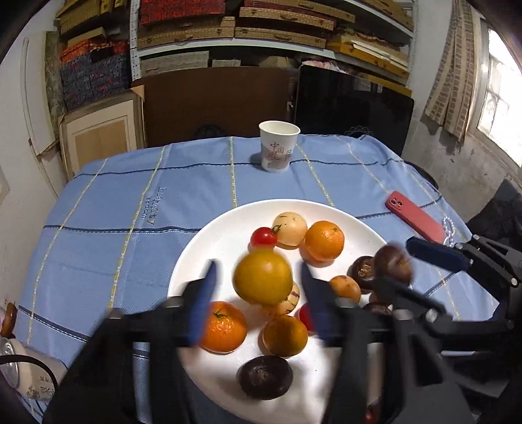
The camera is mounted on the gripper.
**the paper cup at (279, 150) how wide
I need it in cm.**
Roughly 6.2 cm.

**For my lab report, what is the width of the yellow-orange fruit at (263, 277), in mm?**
Roughly 31 mm.

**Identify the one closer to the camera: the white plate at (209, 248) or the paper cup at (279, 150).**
The white plate.

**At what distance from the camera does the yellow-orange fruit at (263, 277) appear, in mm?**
Roughly 94 mm.

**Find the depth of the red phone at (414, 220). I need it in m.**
Roughly 0.290 m.

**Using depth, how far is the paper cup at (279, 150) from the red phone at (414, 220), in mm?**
Roughly 284 mm.

